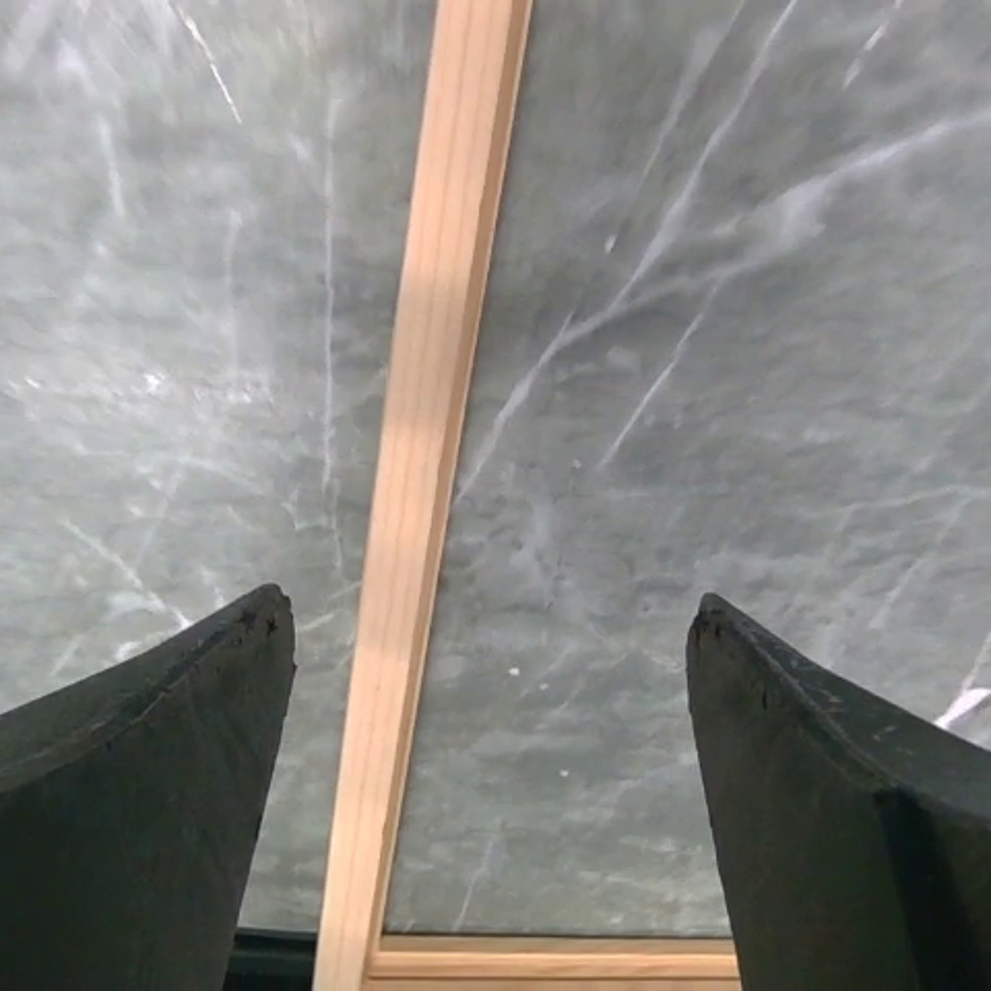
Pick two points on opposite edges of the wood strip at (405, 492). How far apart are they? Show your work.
True span ≈ 1.9 cm
Edges: (376, 488), (448, 498)
Span in the image = sqrt((448 - 376)^2 + (498 - 488)^2) = 73 px
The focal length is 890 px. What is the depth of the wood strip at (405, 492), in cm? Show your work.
Distance = focal length * true span / span in the image = 890 * 1.9 / 73 = 23.2 cm
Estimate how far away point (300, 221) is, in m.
0.205
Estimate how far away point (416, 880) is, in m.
0.298
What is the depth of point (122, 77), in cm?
18.8
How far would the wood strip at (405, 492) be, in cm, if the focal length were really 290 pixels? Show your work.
Distance = focal length * true span / span in the image = 290 * 1.9 / 73 = 7.5 cm
